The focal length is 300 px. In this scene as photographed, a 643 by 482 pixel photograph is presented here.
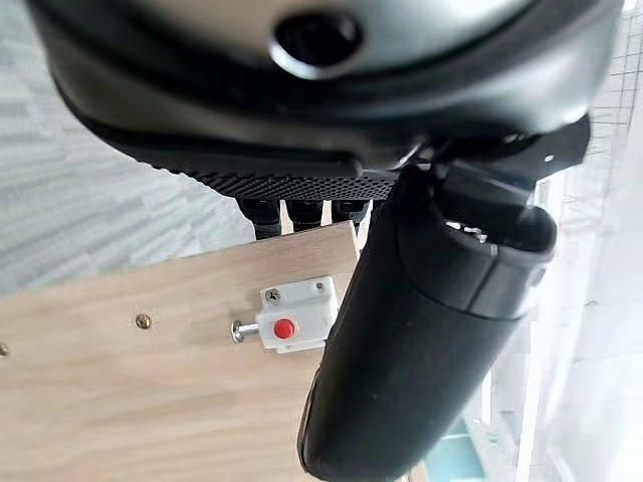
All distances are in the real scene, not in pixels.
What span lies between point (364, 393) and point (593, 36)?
71 mm

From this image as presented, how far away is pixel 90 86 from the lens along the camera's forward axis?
0.048 metres

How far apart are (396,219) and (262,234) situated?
0.114 meters

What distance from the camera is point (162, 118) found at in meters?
0.051

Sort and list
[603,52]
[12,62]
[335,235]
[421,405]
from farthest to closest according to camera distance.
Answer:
[12,62] > [335,235] > [421,405] > [603,52]

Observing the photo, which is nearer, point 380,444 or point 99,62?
point 99,62

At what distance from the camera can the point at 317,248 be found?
0.488 feet

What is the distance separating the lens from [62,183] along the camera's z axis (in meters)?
0.891

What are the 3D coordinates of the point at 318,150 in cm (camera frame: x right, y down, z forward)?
(-0.3, -1.8, 5.4)

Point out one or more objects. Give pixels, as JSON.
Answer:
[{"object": "small white latch", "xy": [293, 316]}]

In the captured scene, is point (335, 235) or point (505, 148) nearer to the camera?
point (505, 148)

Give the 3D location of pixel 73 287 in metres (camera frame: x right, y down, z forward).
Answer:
(-0.145, 0.020, 0.170)

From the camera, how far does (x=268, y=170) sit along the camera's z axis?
61 mm

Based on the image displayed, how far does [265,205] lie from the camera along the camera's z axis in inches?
5.21

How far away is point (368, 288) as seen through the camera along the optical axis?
65mm

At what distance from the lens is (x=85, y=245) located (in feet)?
3.005
